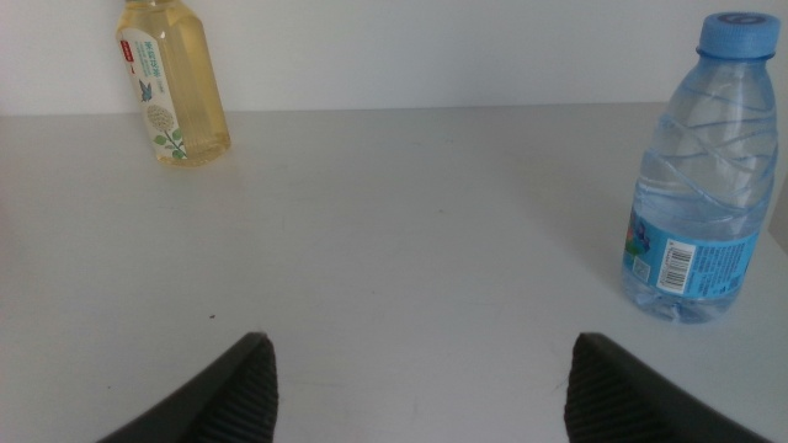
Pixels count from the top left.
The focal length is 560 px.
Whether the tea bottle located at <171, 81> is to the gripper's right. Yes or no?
No.
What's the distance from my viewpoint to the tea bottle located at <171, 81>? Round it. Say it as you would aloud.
Forty-nine centimetres.
